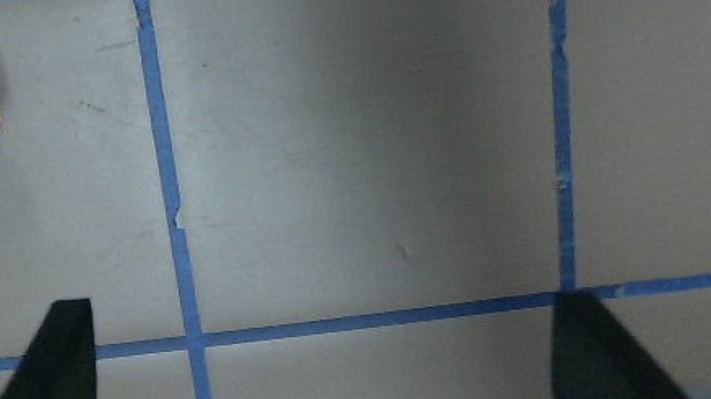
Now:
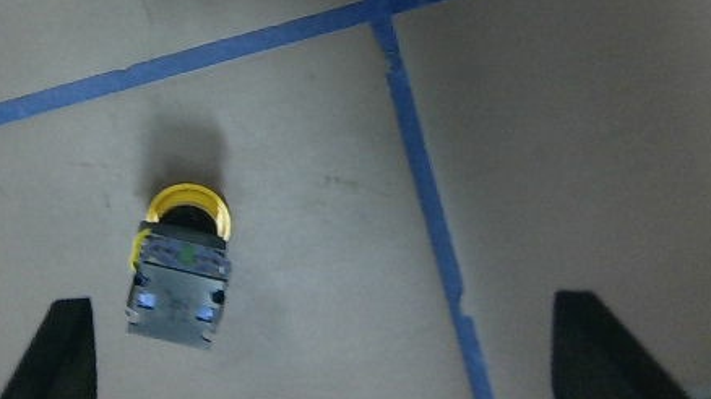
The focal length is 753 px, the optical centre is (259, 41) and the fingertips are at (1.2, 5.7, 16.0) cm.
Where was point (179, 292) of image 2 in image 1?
out of view
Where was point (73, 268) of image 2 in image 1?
out of view
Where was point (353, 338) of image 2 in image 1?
[85, 231]
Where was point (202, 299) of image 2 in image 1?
out of view
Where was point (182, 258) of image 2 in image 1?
out of view
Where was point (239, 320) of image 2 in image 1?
out of view
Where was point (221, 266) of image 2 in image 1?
out of view
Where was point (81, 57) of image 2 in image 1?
out of view
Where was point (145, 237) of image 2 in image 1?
out of view
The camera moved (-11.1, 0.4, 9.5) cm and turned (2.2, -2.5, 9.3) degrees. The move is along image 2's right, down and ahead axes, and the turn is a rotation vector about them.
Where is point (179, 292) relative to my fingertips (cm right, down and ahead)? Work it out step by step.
In image 1: out of view, so can't triangulate
Depth: about 29.0 cm
Right of the camera = (x - centre x) * depth / focal length = (179 - 259) * 29.0 / 753 = -3.1 cm
Down from the camera = (y - centre y) * depth / focal length = (292 - 41) * 29.0 / 753 = 9.7 cm
From the fingertips = (right, down, depth) - fingertips = (-3.1, 9.7, 29.0) - (1.2, 5.7, 16.0) = (-4.3, 4.0, 13.0) cm
Is that point where the fingertips would close? no
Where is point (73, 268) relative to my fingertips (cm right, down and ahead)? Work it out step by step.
In image 1: out of view, so can't triangulate
Depth: about 36.3 cm
Right of the camera = (x - centre x) * depth / focal length = (73 - 259) * 36.3 / 753 = -9.0 cm
Down from the camera = (y - centre y) * depth / focal length = (268 - 41) * 36.3 / 753 = 10.9 cm
From the fingertips = (right, down, depth) - fingertips = (-9.0, 10.9, 36.3) - (1.2, 5.7, 16.0) = (-10.2, 5.2, 20.3) cm
Is that point where the fingertips would close? no
